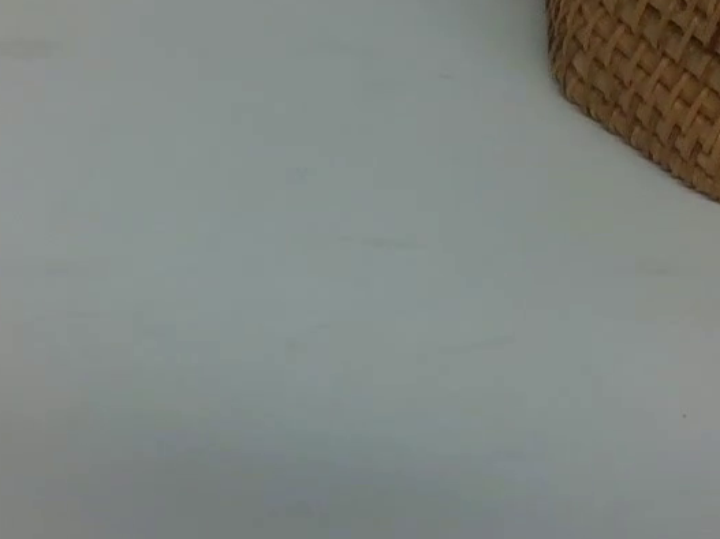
I'd like the distance from the camera to the spot at (349, 404).
The range from the camera to the spot at (349, 404) is 25.3 centimetres.

Range to the spot at (346, 187)?
The spot at (346, 187) sits 29.7 centimetres from the camera.

Find the depth of the spot at (379, 360).
Measured from the camera, the spot at (379, 360) is 26.2 centimetres away.

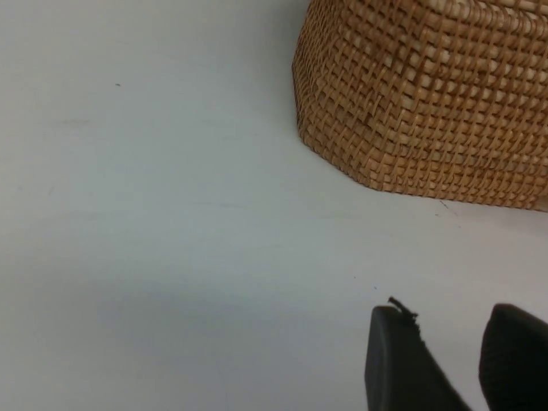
I'd like the distance from the camera to the spot at (297, 255).
The range from the camera to the spot at (297, 255) is 27.2 centimetres.

Range to the spot at (7, 107)?
The spot at (7, 107) sits 29.6 centimetres from the camera.

Find the depth of the spot at (184, 249).
Measured from the camera, the spot at (184, 249) is 25.6 centimetres away.

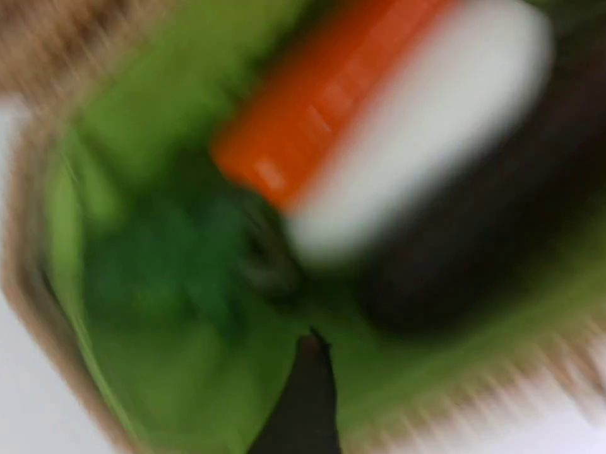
I'd like the distance from the camera to the spot at (116, 200).
The range from the camera to the spot at (116, 200) is 20.9 centimetres.

Range to the spot at (357, 263)?
The spot at (357, 263) sits 22.3 centimetres from the camera.

Find the depth of the spot at (316, 111).
Measured from the camera, the spot at (316, 111) is 20.7 centimetres away.

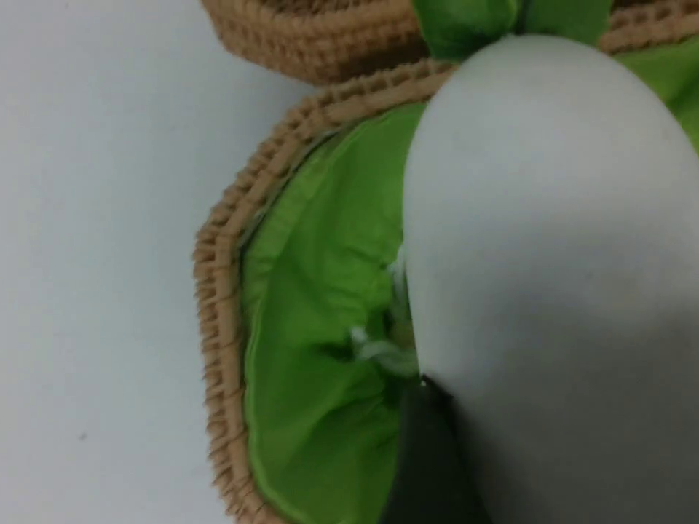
I'd like the distance from the camera to the spot at (46, 312).
The range from the camera to the spot at (46, 312) is 35.7 centimetres.

Range to the spot at (140, 317)?
The spot at (140, 317) sits 34.6 centimetres from the camera.

Find the depth of the spot at (265, 298).
Measured from the camera, the spot at (265, 298) is 21.8 centimetres away.

